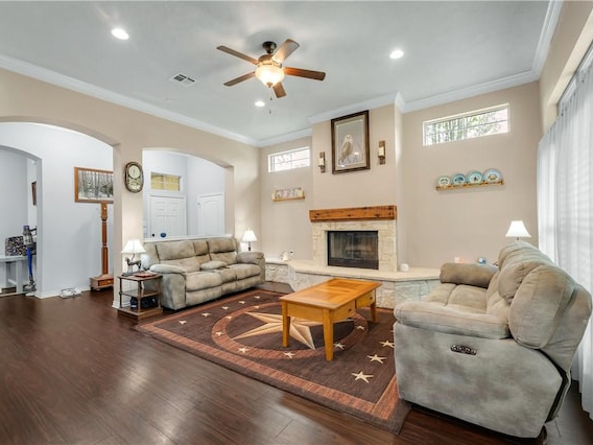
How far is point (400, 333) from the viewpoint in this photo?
6.26ft

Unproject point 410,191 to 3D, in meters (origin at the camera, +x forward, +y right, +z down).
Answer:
(5.01, 2.04, -0.55)

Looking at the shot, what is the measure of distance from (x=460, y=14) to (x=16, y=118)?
5269 millimetres

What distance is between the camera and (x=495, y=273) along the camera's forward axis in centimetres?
314

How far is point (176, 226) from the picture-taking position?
838 centimetres

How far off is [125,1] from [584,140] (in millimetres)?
4020

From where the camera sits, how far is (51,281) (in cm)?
528

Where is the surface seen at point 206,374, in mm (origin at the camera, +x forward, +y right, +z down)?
(2423, -780, 1312)

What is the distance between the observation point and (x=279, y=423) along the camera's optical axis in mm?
1807

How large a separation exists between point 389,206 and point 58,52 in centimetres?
486

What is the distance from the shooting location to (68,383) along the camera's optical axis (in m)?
2.27

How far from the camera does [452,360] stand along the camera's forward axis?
68.3 inches

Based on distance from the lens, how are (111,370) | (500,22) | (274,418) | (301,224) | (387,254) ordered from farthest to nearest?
1. (301,224)
2. (387,254)
3. (500,22)
4. (111,370)
5. (274,418)

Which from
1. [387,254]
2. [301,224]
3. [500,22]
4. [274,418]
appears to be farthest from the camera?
[301,224]

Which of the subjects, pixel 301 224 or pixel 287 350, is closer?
pixel 287 350

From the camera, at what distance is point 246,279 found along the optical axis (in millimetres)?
5347

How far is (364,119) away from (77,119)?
4.42 m

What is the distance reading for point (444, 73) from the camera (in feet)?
13.0

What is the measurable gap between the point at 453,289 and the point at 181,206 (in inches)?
299

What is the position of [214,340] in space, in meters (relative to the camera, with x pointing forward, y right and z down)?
(3.11, -0.91, 1.30)

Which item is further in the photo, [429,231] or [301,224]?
[301,224]

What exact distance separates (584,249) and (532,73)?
317cm

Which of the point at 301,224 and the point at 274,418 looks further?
the point at 301,224
